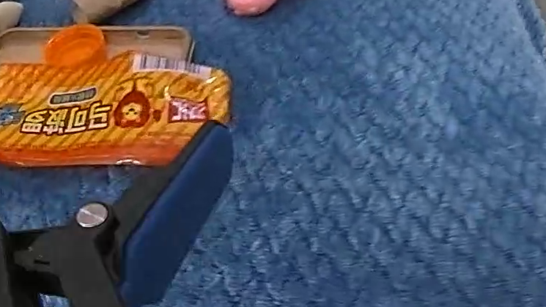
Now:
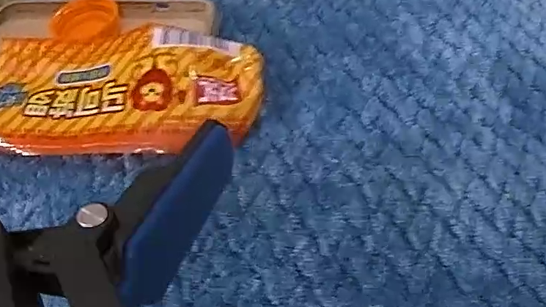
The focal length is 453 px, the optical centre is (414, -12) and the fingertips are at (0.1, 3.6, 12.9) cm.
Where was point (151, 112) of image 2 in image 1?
[130, 129]
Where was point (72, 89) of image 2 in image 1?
[63, 108]
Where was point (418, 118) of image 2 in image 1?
[367, 134]
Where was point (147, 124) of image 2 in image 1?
[127, 139]
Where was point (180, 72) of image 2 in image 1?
[156, 94]
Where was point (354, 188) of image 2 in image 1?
[304, 196]
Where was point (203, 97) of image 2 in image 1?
[176, 116]
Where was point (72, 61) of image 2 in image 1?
[63, 84]
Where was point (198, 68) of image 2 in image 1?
[173, 90]
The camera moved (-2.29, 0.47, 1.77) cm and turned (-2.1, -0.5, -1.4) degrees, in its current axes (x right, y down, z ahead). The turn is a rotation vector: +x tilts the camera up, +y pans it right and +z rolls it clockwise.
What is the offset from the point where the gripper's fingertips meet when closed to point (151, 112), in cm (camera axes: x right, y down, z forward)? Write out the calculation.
Match in image 1: (130, 129)
Lens distortion: too large to triangulate
Depth by eye ~ 14.7 cm
Right of the camera ~ -10.1 cm
Down from the camera ~ 4.7 cm
Offset = (right, down, depth) - fingertips = (-10.1, 4.7, 14.7) - (0.1, 3.6, 12.9) = (-10.2, 1.1, 1.8) cm
Would the fingertips close on that exact spot? no
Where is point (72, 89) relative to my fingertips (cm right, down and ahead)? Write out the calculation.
Match in image 1: (63, 108)
Lens distortion: too large to triangulate
Depth by eye ~ 14.8 cm
Right of the camera ~ -14.6 cm
Down from the camera ~ 4.3 cm
Offset = (right, down, depth) - fingertips = (-14.6, 4.3, 14.8) - (0.1, 3.6, 12.9) = (-14.7, 0.7, 1.9) cm
Would the fingertips close on that exact spot? no
